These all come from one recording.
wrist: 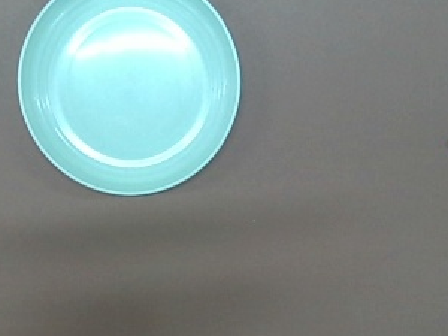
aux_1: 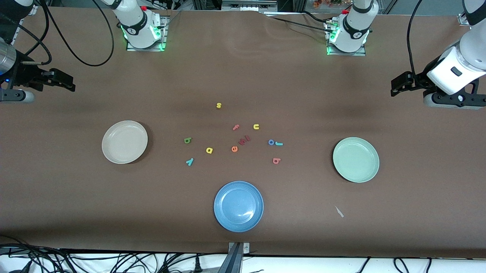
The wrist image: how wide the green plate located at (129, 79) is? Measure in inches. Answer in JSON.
{"estimate_in": 7.8}
